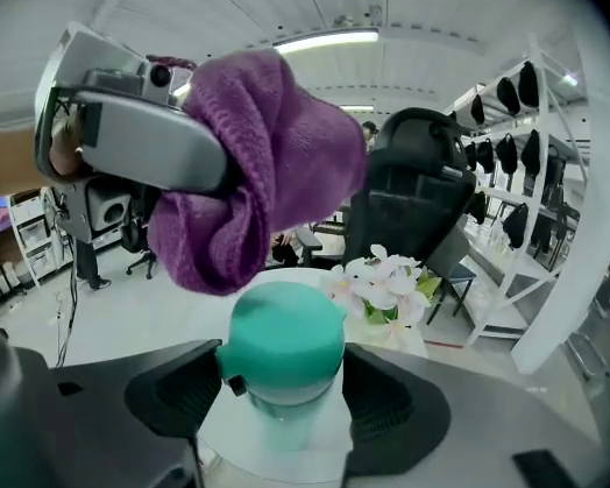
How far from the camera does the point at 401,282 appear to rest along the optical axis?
0.214 meters

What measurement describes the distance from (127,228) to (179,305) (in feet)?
3.438

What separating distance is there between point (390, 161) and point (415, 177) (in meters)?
0.104

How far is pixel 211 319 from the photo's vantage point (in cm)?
36.1

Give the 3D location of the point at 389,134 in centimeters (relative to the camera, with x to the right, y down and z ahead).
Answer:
(23.8, -30.2, 43.6)

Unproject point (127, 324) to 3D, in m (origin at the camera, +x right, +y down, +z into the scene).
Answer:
(-1.426, 0.639, 0.923)

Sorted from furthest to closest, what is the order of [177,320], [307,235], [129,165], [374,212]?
[177,320] → [307,235] → [374,212] → [129,165]

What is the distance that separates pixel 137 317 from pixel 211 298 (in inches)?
53.82

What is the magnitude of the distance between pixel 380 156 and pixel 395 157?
0.132 ft

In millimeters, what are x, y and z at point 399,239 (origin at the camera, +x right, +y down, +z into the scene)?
(341, -20, 608)

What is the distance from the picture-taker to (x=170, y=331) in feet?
3.246

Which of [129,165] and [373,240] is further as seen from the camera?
[373,240]

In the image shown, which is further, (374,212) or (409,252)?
(409,252)

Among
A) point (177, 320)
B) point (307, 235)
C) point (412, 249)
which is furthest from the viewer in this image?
point (177, 320)

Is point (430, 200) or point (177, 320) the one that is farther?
point (177, 320)

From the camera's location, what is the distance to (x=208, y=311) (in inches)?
14.84

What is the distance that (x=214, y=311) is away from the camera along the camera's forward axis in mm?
381

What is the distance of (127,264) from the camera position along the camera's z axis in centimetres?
163.5

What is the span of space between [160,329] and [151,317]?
0.181 metres

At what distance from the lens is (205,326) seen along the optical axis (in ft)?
1.131

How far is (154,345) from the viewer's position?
0.848 m

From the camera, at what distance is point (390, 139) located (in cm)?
43.8

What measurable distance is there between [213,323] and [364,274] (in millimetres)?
349
